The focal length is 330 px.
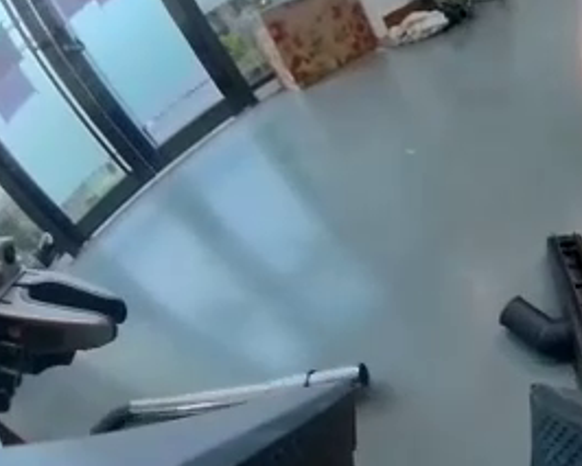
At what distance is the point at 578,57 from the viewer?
1.883 feet

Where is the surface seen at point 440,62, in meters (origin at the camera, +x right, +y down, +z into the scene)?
(0.510, -0.654, 1.062)

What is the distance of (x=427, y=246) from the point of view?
46.7cm

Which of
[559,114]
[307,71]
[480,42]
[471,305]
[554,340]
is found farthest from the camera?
[307,71]

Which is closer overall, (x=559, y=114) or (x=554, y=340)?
(x=554, y=340)

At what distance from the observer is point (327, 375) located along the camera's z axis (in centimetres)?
38.8

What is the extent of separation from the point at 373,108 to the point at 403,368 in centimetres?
90.5

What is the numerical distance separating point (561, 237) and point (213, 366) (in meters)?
0.590

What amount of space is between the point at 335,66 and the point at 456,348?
6.330ft

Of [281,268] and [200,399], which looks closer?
[200,399]

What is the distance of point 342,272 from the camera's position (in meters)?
0.553

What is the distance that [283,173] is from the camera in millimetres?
1042

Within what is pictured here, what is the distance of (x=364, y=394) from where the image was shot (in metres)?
0.372

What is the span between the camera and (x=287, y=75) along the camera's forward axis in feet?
6.390

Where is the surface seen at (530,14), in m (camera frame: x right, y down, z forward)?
(0.955, -1.012, 1.024)

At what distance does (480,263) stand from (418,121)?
531 mm

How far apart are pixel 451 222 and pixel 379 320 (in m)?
0.192

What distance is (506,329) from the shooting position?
0.300m

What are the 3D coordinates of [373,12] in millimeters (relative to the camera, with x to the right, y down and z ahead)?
(436, -1495, 1961)

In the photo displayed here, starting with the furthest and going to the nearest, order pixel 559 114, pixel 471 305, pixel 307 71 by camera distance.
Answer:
pixel 307 71, pixel 559 114, pixel 471 305

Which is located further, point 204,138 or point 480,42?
point 204,138

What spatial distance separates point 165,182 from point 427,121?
1746 mm

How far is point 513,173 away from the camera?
0.449 meters
